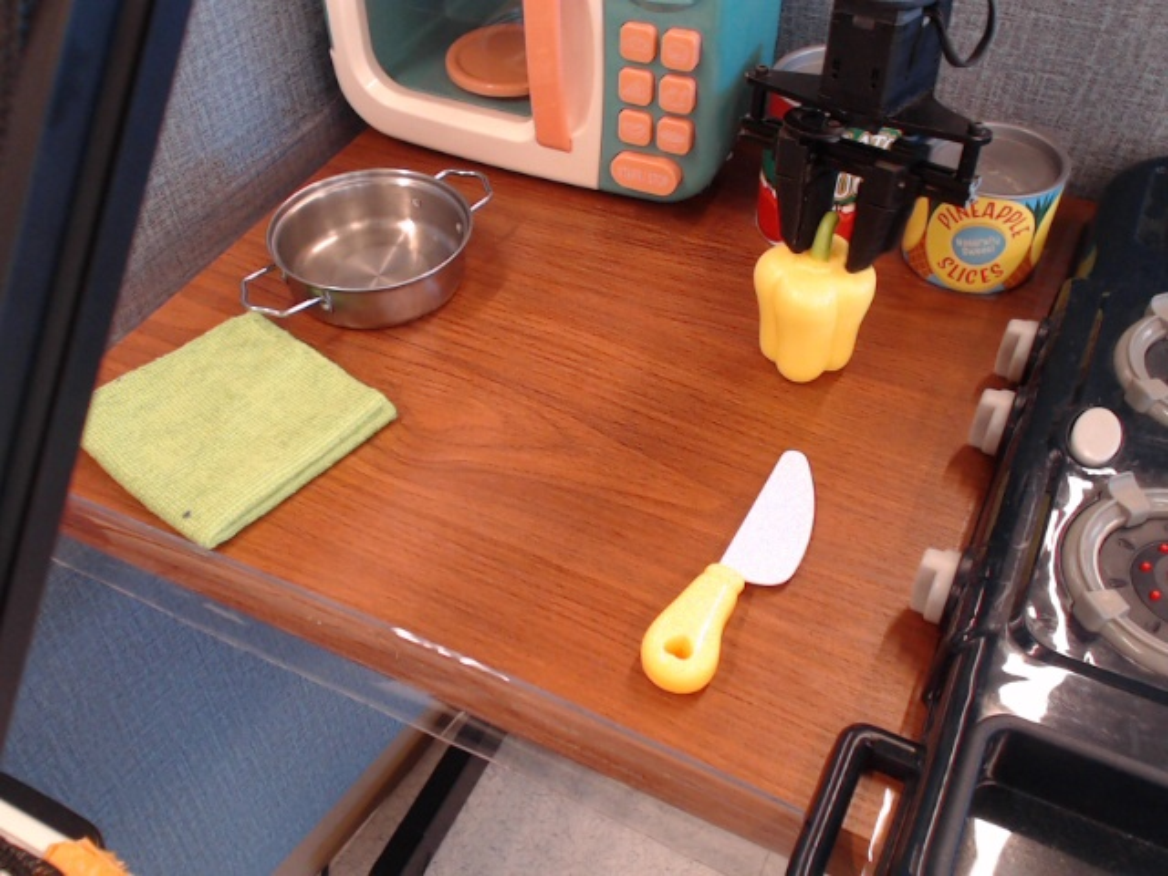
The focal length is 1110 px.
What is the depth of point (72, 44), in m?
0.144
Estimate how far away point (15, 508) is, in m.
0.166
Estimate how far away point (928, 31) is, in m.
0.417
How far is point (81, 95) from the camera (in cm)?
14.8
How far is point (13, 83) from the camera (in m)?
0.145
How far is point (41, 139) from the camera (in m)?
0.146
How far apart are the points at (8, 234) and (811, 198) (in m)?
0.367
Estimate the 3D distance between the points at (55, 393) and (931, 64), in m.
0.370
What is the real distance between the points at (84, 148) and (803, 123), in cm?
34.4
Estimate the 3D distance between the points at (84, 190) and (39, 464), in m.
0.042
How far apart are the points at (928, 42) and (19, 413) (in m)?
0.366
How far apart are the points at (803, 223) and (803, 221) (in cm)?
0.1
